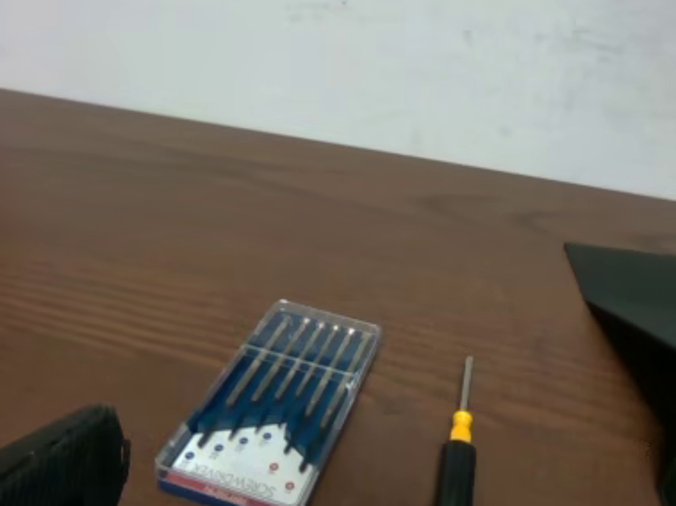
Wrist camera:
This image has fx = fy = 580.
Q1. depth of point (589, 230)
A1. 498mm.

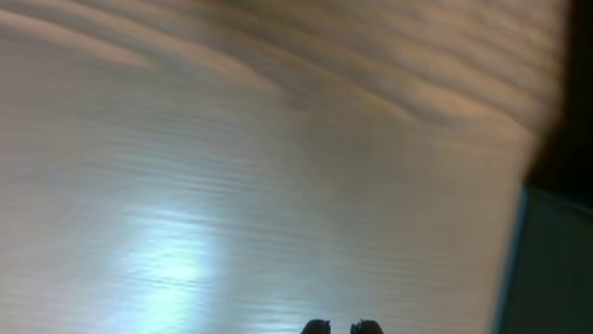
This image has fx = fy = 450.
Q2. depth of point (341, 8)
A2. 227mm.

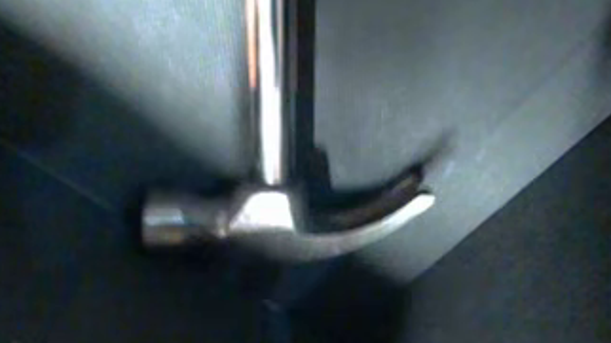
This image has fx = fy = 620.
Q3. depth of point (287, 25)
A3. 131mm.

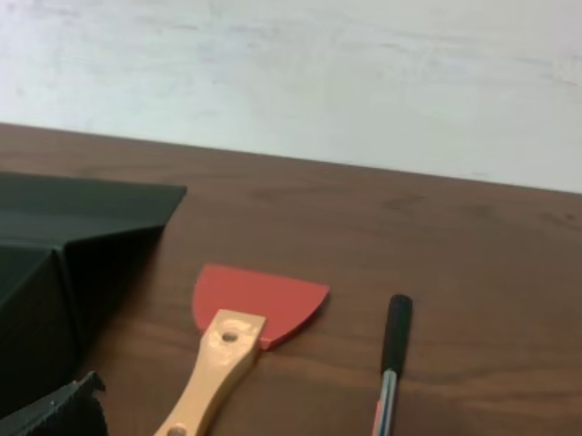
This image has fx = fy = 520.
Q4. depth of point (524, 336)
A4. 357mm.

